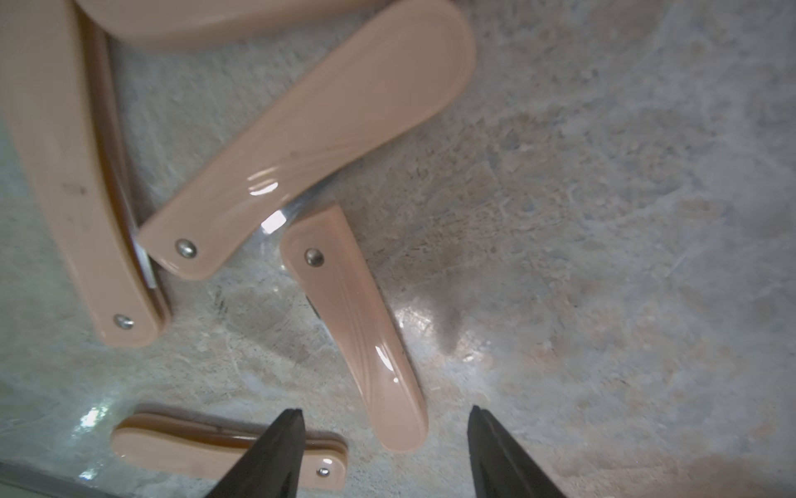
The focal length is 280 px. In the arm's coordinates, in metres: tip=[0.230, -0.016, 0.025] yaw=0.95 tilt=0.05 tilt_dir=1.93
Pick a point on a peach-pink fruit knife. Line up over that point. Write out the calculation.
Peach-pink fruit knife: at (358, 327)
Where the gripper would land: (387, 395)
Offset right in the picture: about -0.010 m
Offset up in the picture: about 0.027 m
Picture right, in the arm's axes = (cos(yaw), sin(yaw)) = (cos(0.95), sin(0.95)) = (0.582, 0.813)
Picture up, in the arm's axes = (-sin(yaw), cos(yaw)) = (-0.813, 0.582)
Move = offset right * picture right + offset up * picture up = -0.010 * (0.582, 0.813) + 0.027 * (-0.813, 0.582) = (-0.028, 0.008) m
Target = tip + move = (0.230, -0.016) + (-0.028, 0.008) = (0.202, -0.008) m
Distance to move = sqrt((-0.028)^2 + 0.008^2) = 0.029 m
Lined up already (within 0.02 m)? 0.029 >= 0.02, so no
